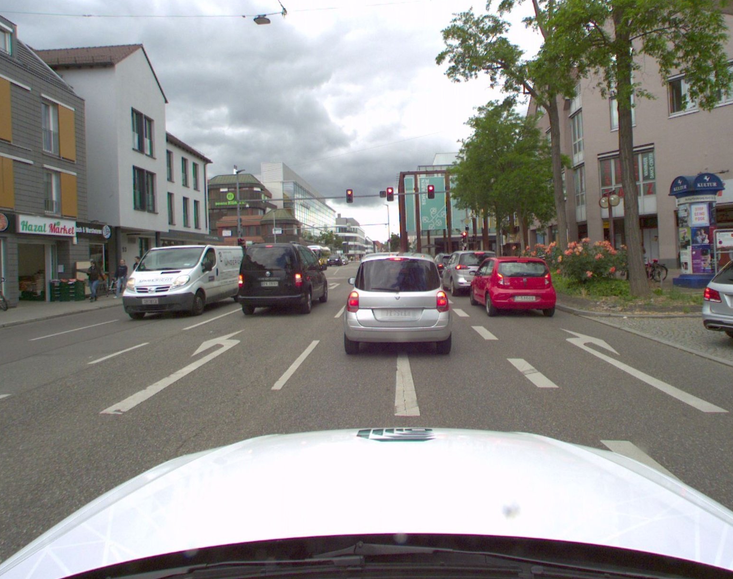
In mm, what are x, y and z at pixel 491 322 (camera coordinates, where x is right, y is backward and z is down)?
(2818, -10308, 715)

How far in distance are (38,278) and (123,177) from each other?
6681 millimetres

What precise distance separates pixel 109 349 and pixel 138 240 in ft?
82.8

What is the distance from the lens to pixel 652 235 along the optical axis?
28265 mm

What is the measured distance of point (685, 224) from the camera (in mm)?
16475

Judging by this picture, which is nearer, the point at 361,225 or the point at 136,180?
the point at 136,180

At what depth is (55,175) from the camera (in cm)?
1955

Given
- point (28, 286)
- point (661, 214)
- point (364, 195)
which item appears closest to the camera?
point (28, 286)

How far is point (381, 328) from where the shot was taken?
6.79 m

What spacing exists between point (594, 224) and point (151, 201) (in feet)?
89.2

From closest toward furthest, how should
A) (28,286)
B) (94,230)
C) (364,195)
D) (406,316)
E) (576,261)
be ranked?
(406,316)
(576,261)
(28,286)
(94,230)
(364,195)

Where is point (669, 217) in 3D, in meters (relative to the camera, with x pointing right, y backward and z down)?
(17.17, -25.10, -4.05)

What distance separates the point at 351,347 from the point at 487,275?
5.70m

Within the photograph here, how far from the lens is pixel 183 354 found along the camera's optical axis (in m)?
7.45

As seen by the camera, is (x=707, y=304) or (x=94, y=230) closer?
(x=707, y=304)

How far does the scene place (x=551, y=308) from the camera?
1104 centimetres

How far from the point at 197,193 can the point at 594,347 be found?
37.9 metres

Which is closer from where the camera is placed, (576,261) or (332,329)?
(332,329)

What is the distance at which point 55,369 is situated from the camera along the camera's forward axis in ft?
22.3

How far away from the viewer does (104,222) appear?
23904mm

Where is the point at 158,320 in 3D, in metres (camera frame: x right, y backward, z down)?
(-5.18, -11.95, 0.75)

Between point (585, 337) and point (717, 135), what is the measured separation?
22356 mm

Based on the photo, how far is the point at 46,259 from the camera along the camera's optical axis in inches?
784
